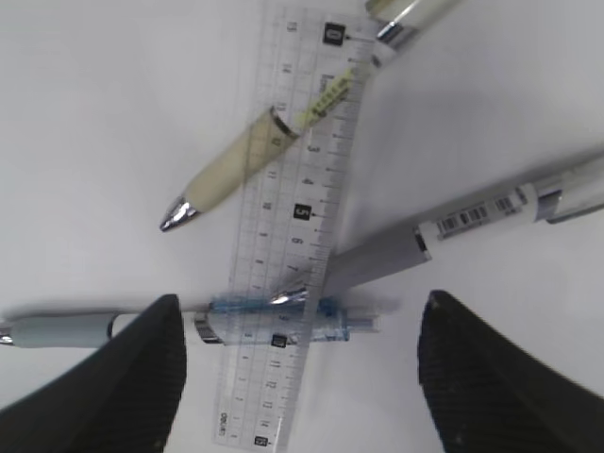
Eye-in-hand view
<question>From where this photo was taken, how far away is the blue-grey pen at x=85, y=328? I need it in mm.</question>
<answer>roughly 169 mm</answer>
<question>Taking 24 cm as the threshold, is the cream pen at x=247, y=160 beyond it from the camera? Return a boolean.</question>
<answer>false</answer>
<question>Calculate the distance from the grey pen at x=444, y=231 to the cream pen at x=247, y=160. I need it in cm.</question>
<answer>roughly 6 cm</answer>
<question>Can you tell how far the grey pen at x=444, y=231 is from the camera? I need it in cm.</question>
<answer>roughly 14 cm</answer>
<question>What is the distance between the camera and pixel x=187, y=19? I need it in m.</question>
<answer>roughly 0.13 m</answer>
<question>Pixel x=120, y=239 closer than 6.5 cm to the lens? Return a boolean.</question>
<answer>false</answer>
